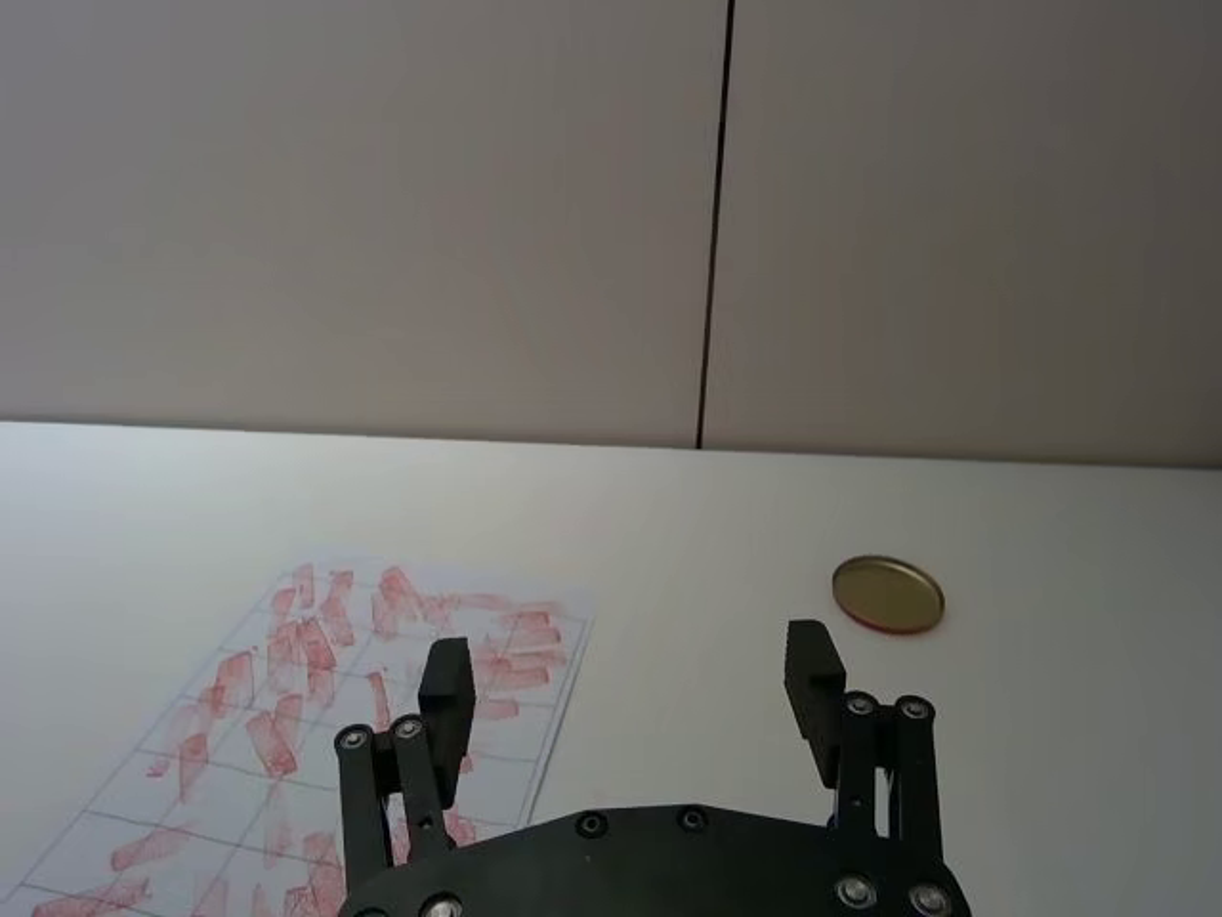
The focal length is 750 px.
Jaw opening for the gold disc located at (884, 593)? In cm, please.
6.4 cm

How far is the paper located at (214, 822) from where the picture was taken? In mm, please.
330 mm

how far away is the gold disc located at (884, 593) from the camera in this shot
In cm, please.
44.9 cm

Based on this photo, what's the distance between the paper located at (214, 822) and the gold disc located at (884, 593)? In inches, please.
14.5 in

